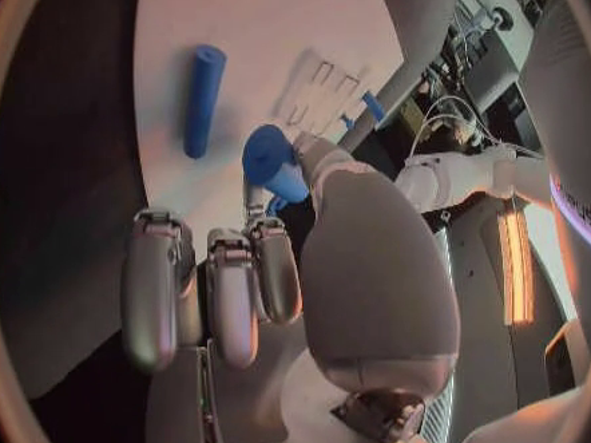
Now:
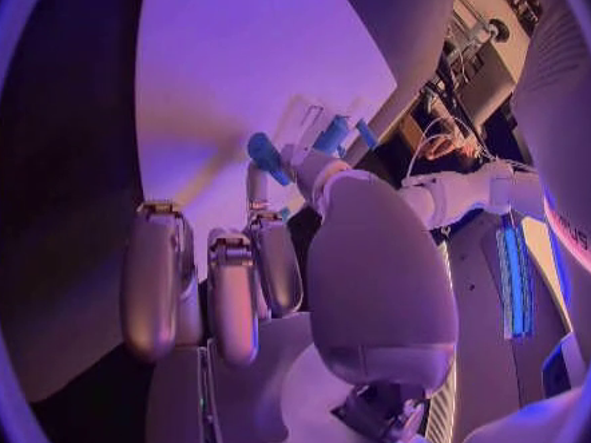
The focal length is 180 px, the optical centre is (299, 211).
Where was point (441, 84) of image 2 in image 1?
[446, 67]
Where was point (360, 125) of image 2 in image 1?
[367, 96]
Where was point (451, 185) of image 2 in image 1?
[454, 166]
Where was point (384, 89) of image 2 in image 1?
[392, 61]
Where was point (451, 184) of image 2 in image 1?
[454, 164]
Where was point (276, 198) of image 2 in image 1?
hidden
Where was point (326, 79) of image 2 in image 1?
[338, 37]
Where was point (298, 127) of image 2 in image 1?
[309, 84]
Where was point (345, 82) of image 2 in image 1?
[356, 45]
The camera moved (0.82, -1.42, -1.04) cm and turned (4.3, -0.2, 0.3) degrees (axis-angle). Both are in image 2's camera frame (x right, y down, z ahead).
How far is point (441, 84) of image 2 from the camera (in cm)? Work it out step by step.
Same point in image 1: (446, 67)
Lens distortion: too large to triangulate
Depth ≈ 56.6 cm
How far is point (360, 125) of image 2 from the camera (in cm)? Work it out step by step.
Same point in image 1: (367, 96)
Lens distortion: too large to triangulate
Depth ≈ 26.5 cm
